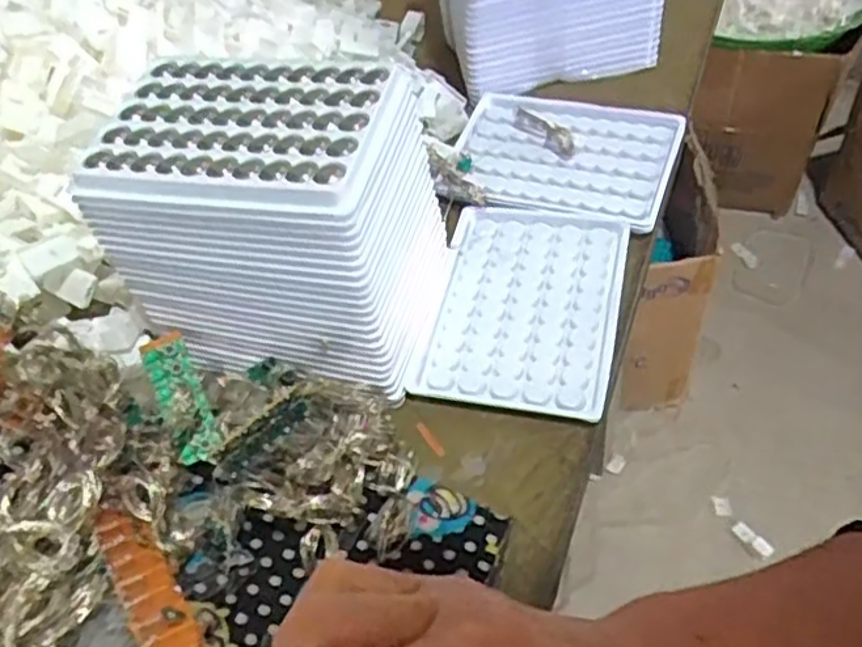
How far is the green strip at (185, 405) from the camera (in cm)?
37.6
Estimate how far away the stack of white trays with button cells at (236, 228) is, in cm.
37.9
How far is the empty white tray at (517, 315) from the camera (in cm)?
41.3
